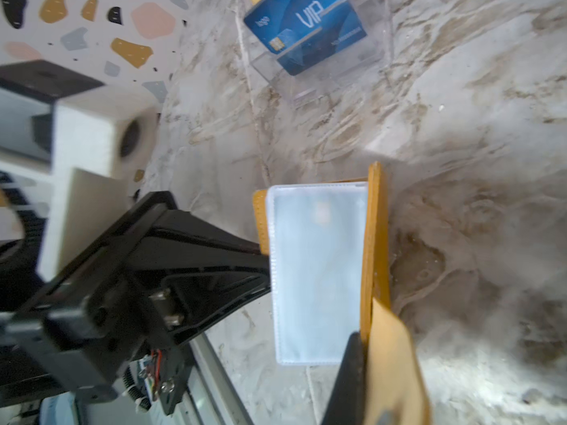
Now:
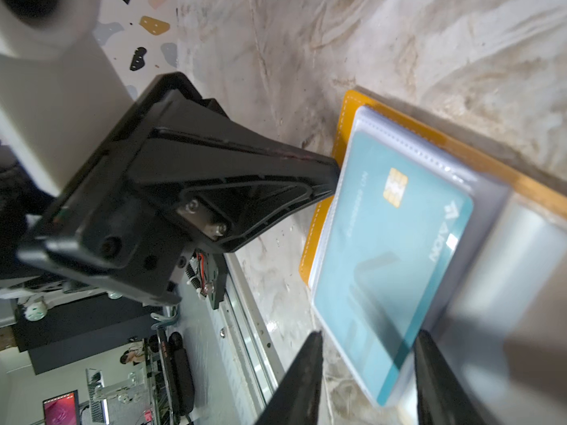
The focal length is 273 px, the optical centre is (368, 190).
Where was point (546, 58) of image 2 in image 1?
[458, 180]
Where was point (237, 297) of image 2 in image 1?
[206, 391]
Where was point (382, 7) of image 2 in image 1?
[369, 145]
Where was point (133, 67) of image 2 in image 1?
hidden
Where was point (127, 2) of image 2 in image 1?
hidden
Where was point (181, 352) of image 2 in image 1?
out of view
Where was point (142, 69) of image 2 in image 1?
hidden
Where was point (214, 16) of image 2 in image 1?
[212, 128]
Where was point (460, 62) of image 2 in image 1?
[417, 179]
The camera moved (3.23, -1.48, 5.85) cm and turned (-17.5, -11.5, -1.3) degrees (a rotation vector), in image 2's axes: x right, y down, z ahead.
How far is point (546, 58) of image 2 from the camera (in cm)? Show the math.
Same point in image 1: (458, 180)
Lens distortion: small, but non-square pixels can throw off triangulation
Estimated depth ~ 7.0 cm
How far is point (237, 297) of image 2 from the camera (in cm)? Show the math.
Same point in image 1: (206, 391)
Lens distortion: small, but non-square pixels can throw off triangulation
Estimated depth ~ 28.5 cm
